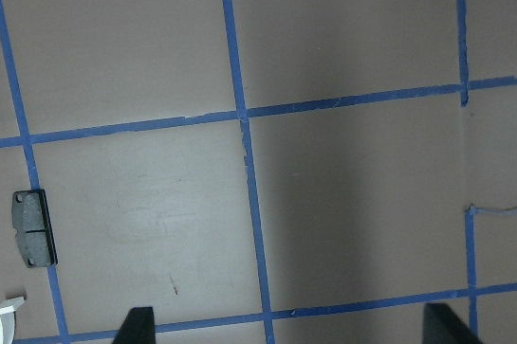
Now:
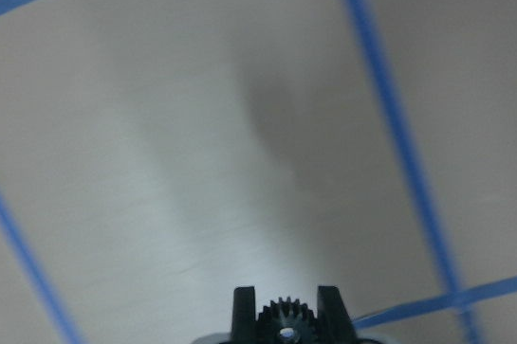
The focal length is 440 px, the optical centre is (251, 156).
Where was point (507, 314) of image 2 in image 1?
[288, 126]
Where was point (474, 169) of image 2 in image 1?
[281, 41]
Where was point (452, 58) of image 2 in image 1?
out of view
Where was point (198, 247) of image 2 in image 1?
[133, 58]
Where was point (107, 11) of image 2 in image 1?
out of view
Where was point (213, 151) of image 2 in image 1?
[152, 4]
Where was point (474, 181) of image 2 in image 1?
[280, 48]
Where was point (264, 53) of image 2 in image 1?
out of view
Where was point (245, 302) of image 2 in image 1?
on the gripper
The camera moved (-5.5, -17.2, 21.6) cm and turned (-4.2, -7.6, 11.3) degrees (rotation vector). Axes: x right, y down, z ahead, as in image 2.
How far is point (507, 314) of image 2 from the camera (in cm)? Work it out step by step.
Same point in image 1: (288, 126)
Lens distortion: small
Corrected for the turn = (288, 126) rotated by (4.2, 7.6, -11.3) degrees = (338, 80)
Shift in y = 80 - 314 = -234 px
Pixels from centre = 80 - 156 = -76 px
Depth = (focal length * move down - pixels from centre * move ahead) / shift = (440 * (-17.2) - (-76) * 21.6) / (-234) = (-7568 - (-1641.6)) / (-234) = -5926.4 / (-234) = 25.3 cm
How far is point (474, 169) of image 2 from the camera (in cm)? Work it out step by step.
Same point in image 1: (281, 41)
Lens distortion: small
Corrected for the turn = (281, 41) rotated by (4.2, 7.6, -11.3) degrees = (314, -6)
Shift in y = -6 - 169 = -175 px
Pixels from centre = -6 - 156 = -162 px
Depth = (focal length * move down - pixels from centre * move ahead) / shift = (440 * (-17.2) - (-162) * 21.6) / (-175) = (-7568 - (-3499.2)) / (-175) = -4068.8 / (-175) = 23.3 cm
